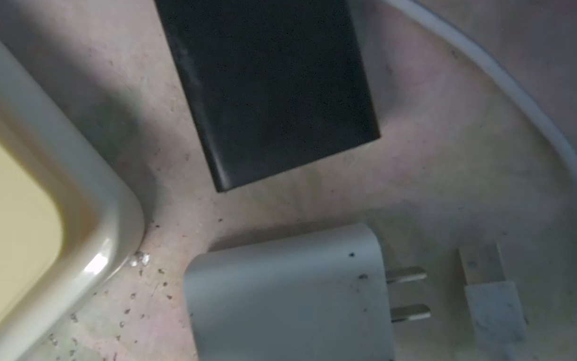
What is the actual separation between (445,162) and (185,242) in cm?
9.5

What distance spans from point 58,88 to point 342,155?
0.100m

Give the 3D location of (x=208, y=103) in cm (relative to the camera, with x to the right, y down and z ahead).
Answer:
(-2.1, -1.9, 8.4)

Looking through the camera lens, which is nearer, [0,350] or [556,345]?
[0,350]

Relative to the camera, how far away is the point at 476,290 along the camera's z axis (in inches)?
4.58

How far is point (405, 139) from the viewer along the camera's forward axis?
112 mm

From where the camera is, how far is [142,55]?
0.107 metres

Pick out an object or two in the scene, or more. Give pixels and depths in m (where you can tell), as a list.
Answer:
- black adapter (265, 56): 0.085 m
- white adapter (291, 314)
- loose USB plug (487, 286)

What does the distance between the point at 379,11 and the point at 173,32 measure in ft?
0.216

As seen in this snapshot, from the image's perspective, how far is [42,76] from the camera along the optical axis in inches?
4.21

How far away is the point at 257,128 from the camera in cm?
8.5

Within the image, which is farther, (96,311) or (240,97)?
(96,311)

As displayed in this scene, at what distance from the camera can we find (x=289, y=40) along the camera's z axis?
8.5 centimetres

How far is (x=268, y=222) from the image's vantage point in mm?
113

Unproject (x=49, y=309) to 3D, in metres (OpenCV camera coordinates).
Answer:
(-0.071, 0.036, 0.088)

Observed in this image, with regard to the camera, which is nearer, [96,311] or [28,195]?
[28,195]

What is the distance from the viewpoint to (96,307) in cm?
11.4

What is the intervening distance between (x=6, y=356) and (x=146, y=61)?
0.099 metres
